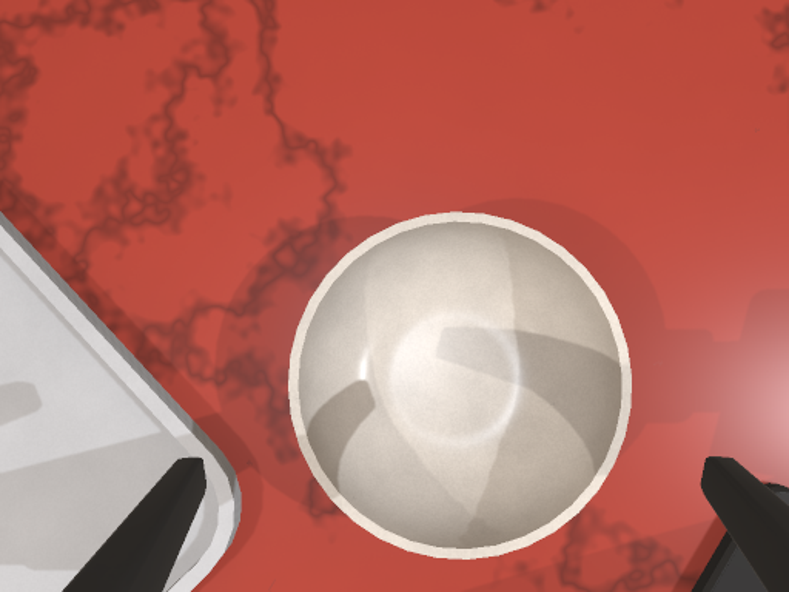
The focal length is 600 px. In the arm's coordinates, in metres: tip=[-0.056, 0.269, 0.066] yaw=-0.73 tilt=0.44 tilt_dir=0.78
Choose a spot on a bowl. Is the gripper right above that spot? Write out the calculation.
Bowl: at (459, 386)
Where the gripper would land: (426, 423)
Error right in the picture ≈ 0.011 m
Error up in the picture ≈ 0.013 m
Picture right, in the arm's axes = (cos(yaw), sin(yaw)) = (cos(-0.73), sin(-0.73)) = (0.745, -0.667)
Picture up, in the arm's axes = (-sin(yaw), cos(yaw)) = (0.667, 0.745)
Move = error right × picture right + error up × picture up = 0.011 × (0.745, -0.667) + 0.013 × (0.667, 0.745) = (0.017, 0.002) m
Target = tip + move = (-0.056, 0.269) + (0.017, 0.002) = (-0.039, 0.271) m
Distance to move = √(0.017² + 0.002²) = 0.017 m
Lined up (within 0.02 m)? 0.017 < 0.02, so yes
